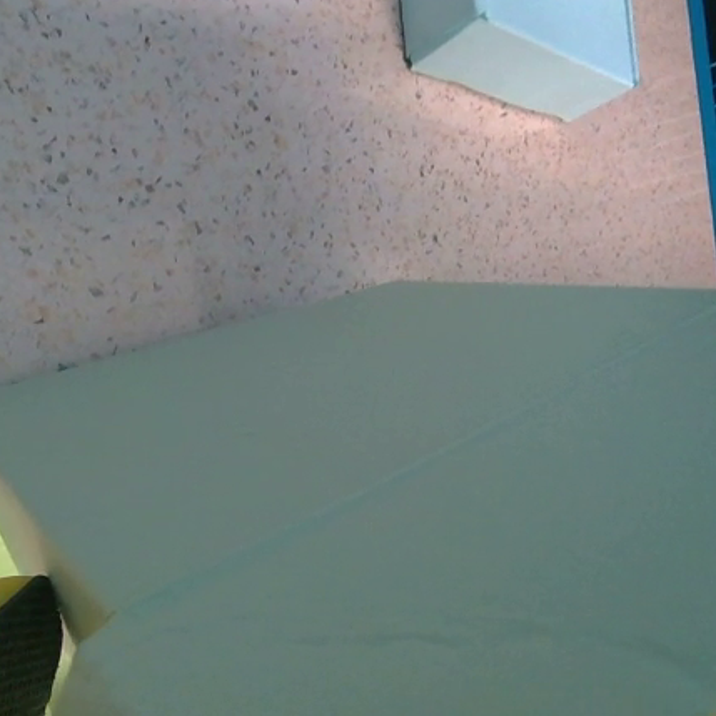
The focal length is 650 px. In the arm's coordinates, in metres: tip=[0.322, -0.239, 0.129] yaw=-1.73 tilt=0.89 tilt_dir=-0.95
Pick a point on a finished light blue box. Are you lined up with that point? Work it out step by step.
Finished light blue box: pixel (543, 42)
Spot straight below the gripper: (20, 529)
Gap right in the picture ≈ 0.210 m
Gap up in the picture ≈ 0.209 m
Picture right, in the arm's axes = (cos(yaw), sin(yaw)) = (cos(-1.73), sin(-1.73)) = (-0.159, -0.987)
Picture up, in the arm's axes = (-sin(yaw), cos(yaw)) = (0.987, -0.159)
Move = gap right · picture right + gap up · picture up = 0.210 · (-0.159, -0.987) + 0.209 · (0.987, -0.159) = (0.173, -0.241) m
Target = tip + move = (0.322, -0.239) + (0.173, -0.241) = (0.495, -0.480) m
Distance to move = √(0.173² + (-0.241)²) = 0.297 m
Lined up (within 0.02 m)? 0.297 ≥ 0.02, so no
